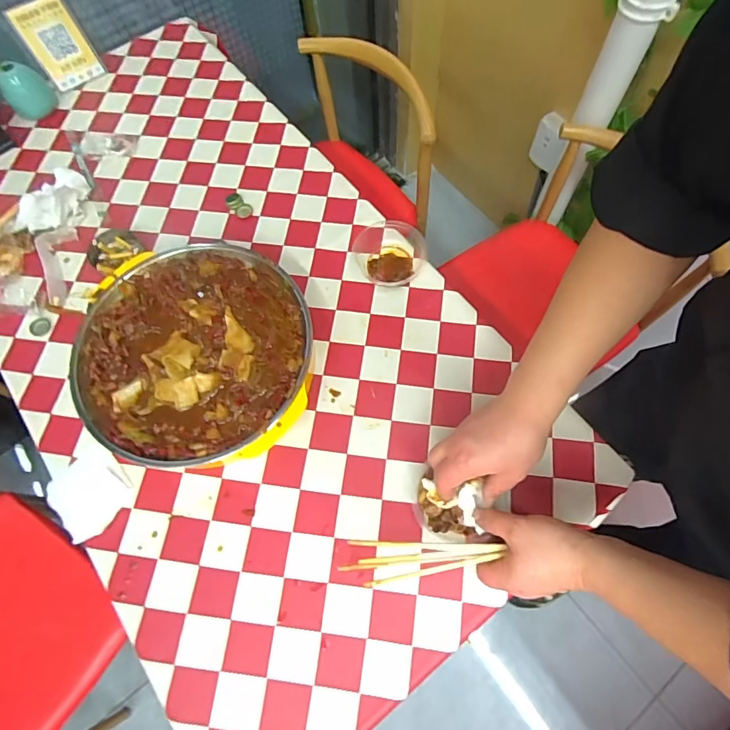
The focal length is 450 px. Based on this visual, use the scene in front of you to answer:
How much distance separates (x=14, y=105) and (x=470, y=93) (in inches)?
44.96

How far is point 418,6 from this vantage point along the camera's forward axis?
1146 mm

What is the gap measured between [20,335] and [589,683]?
4.777ft

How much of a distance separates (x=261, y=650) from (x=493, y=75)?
1.496m

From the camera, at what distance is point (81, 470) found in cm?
60.1

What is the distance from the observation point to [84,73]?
87.4 centimetres

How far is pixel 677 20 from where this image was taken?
744 mm

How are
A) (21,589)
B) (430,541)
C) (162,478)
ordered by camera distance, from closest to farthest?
(430,541) → (162,478) → (21,589)

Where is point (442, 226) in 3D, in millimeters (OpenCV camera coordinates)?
(275, -489, 1573)

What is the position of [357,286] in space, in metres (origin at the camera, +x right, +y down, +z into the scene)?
(-0.011, -0.120, 0.685)

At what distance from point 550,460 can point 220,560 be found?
1.417 feet

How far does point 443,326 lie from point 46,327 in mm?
592

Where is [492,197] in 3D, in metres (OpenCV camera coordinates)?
(0.447, -0.588, 1.547)

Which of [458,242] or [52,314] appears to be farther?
[458,242]

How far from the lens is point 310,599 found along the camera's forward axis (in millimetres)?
541

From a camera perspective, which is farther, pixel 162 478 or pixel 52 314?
pixel 52 314

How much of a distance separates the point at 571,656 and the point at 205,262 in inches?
51.28

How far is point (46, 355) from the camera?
0.669 m

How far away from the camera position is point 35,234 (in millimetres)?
719

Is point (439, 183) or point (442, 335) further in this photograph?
point (439, 183)

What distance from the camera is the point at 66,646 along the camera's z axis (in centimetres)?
85.5

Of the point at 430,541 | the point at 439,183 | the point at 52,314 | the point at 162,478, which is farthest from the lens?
the point at 439,183

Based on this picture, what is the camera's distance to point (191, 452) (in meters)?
0.540
